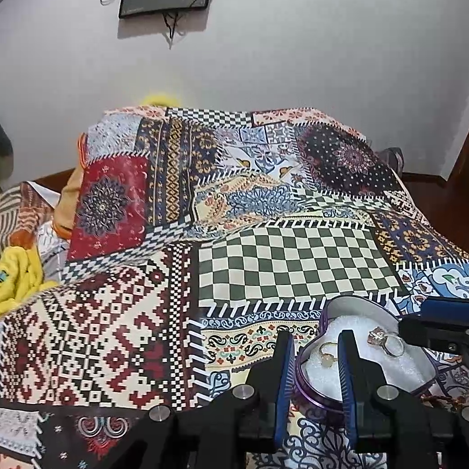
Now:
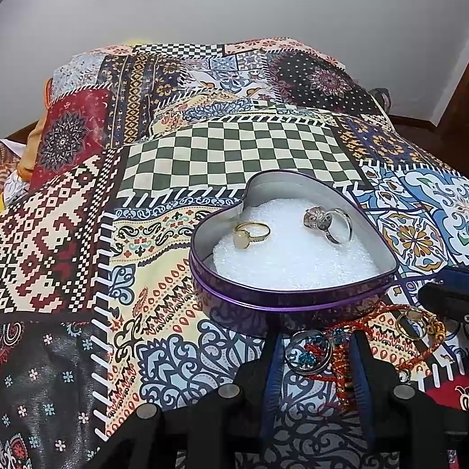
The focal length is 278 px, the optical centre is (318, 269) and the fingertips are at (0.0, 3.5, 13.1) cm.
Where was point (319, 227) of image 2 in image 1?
[379, 344]
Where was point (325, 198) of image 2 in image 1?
[377, 315]
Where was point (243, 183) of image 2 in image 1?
[309, 297]
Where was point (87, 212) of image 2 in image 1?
[167, 314]
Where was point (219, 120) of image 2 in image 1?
[275, 225]
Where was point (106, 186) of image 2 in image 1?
[182, 289]
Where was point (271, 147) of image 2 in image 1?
[325, 256]
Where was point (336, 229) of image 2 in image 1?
[392, 346]
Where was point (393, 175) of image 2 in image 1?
[423, 275]
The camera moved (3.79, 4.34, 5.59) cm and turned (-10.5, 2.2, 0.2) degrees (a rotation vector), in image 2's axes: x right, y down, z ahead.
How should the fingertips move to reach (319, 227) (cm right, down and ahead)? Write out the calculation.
Same point in image 1: (379, 344)
Lens distortion: too large to triangulate
Depth by eye ≈ 15.7 cm
Right of the camera = (x - centre x) * depth / focal length = (319 - 318) * 15.7 / 278 = 0.1 cm
Down from the camera = (y - centre y) * depth / focal length = (227 - 269) * 15.7 / 278 = -2.4 cm
Offset = (right, down, depth) - fingertips = (0.1, -2.4, 15.7) - (0.0, 3.5, 13.1) = (0.1, -5.9, 2.6) cm
Would closing now pinch that exact spot? no
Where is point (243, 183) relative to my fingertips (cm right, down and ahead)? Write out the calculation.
Same point in image 1: (309, 297)
Lens distortion: too large to triangulate
Depth by eye ≈ 20.1 cm
Right of the camera ≈ -5.8 cm
Down from the camera ≈ -6.6 cm
Offset = (right, down, depth) - fingertips = (-5.8, -6.6, 20.1) - (0.0, 3.5, 13.1) = (-5.8, -10.1, 7.0) cm
Would closing now pinch that exact spot? no
